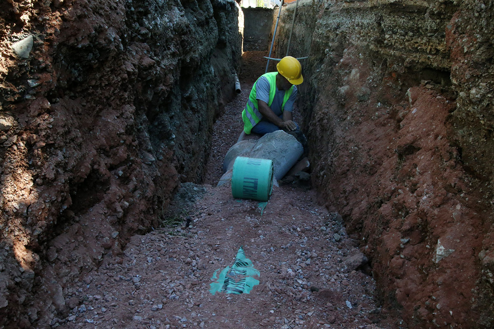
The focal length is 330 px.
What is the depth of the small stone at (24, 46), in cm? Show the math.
Edges: (28, 36), (27, 57)
Real size ≈ 12.9 cm
Apparent size = √((28 − 27)² + (57 − 36)²) = 21 px
Depth = focal length × real size ÷ apparent size = 330 × 12.9 ÷ 21 = 202.7 cm
